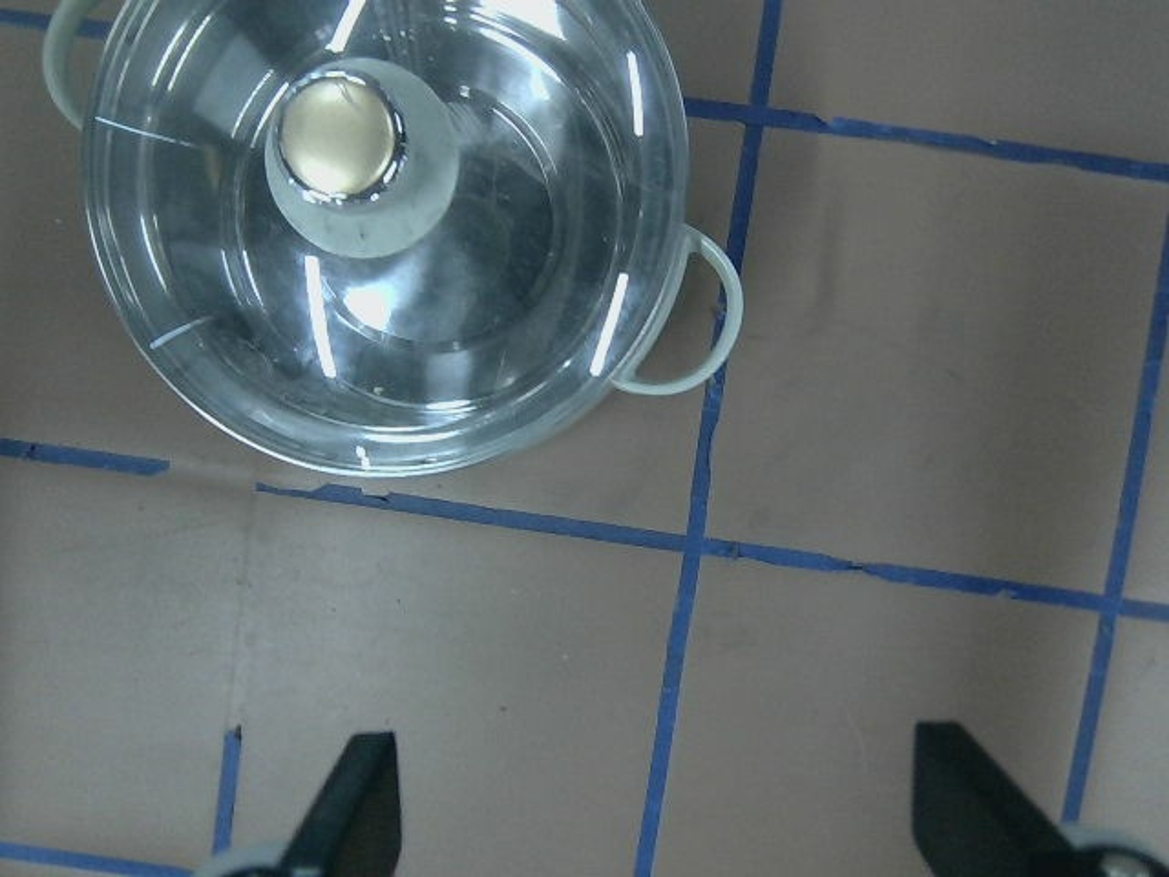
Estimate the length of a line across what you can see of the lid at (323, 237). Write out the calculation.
Physical size: about 23.1 cm
Edges: (94, 237), (682, 237)
Apparent size = 682 - 94 = 588 px
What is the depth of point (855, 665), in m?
0.483
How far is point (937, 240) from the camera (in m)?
0.466
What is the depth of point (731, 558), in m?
0.480
